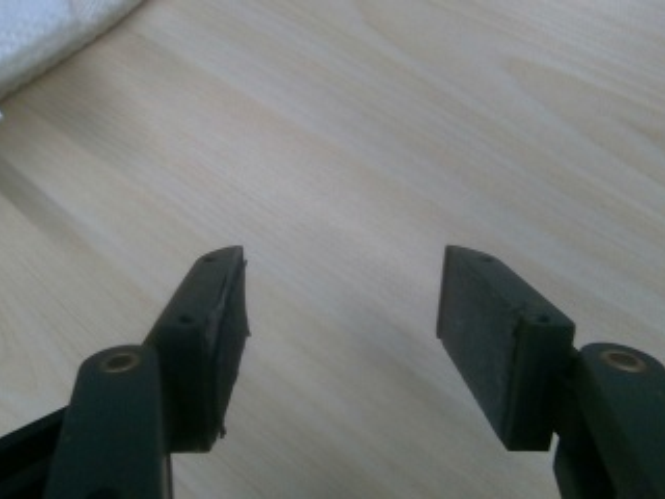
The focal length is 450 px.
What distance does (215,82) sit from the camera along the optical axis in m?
0.175

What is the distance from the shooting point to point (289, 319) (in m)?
0.145

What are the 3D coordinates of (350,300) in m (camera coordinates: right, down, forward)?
(0.005, 0.016, 0.147)

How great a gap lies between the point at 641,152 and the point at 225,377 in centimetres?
15.8

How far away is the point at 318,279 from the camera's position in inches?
5.84

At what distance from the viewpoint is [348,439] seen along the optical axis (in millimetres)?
134

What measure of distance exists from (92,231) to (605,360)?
155 millimetres

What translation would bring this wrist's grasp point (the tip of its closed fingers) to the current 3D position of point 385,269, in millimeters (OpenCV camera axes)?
(16, 0, 37)

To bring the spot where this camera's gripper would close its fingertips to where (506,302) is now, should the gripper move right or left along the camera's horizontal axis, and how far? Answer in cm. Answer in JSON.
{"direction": "right", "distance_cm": 2.7}

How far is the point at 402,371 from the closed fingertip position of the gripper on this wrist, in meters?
0.045

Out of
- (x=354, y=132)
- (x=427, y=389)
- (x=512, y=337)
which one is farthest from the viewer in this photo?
(x=354, y=132)

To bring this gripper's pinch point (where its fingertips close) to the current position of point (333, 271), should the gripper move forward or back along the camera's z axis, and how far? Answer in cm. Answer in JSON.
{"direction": "forward", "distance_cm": 3.6}

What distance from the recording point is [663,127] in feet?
0.535

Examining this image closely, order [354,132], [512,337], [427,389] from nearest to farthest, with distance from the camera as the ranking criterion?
[512,337] → [427,389] → [354,132]

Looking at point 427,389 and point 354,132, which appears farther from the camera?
point 354,132

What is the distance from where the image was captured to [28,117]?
17.5 centimetres

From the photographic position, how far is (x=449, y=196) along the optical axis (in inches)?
6.18

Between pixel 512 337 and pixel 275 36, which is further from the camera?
pixel 275 36

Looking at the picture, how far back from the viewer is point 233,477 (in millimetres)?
130

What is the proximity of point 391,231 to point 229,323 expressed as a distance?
84mm

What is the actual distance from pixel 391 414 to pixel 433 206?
6.9 cm

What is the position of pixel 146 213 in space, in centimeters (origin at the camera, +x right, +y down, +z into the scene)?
(-6.6, -1.3, 15.6)

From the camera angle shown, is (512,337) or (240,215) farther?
(240,215)

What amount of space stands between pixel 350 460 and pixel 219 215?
89 millimetres

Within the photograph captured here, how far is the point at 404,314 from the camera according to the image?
14.5 cm

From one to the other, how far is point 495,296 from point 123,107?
0.160m

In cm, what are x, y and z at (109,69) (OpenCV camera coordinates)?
(-9.3, -7.5, 18.1)
